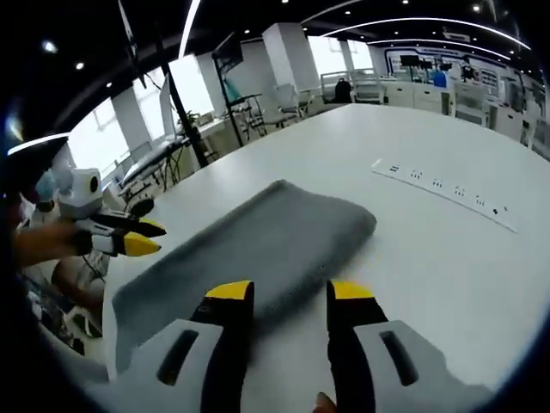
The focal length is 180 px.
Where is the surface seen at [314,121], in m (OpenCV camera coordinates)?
(0.118, -0.306, 0.649)

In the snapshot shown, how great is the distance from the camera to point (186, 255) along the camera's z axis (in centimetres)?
20.9

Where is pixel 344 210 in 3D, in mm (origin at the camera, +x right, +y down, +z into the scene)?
(64, 10, 187)

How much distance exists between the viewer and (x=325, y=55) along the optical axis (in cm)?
410.1

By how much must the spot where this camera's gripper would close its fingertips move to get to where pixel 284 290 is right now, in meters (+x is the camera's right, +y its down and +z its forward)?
(-0.011, 0.020, 0.013)

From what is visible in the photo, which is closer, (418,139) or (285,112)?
(418,139)

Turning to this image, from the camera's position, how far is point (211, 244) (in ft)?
0.713

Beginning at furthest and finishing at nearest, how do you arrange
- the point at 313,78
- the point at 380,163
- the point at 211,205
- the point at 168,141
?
the point at 313,78, the point at 168,141, the point at 211,205, the point at 380,163

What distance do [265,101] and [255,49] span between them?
1654 mm

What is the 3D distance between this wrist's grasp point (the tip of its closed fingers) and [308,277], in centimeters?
2.3

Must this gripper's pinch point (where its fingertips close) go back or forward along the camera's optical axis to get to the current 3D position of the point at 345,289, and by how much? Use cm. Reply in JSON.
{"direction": "back", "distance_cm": 3.7}

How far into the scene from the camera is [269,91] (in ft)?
14.274

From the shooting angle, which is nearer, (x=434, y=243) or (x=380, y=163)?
(x=434, y=243)

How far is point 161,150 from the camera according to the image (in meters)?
0.502

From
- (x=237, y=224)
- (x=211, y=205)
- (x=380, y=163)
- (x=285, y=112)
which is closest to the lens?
(x=237, y=224)

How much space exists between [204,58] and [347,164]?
5.086 m

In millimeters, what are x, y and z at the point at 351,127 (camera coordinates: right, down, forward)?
(204, -223, 497)

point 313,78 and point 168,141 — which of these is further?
point 313,78

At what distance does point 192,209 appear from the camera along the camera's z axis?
34.7cm

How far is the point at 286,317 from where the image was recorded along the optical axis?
5.39 inches

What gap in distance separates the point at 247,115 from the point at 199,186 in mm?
1962

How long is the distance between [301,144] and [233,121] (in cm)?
149.3

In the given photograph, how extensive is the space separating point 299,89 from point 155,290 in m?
4.588

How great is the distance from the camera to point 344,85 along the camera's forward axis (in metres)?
2.101

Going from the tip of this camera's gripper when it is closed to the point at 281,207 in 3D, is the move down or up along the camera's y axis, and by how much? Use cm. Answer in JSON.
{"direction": "up", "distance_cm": 4.7}

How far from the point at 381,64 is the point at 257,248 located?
783.8 cm

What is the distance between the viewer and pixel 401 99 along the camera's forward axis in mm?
1791
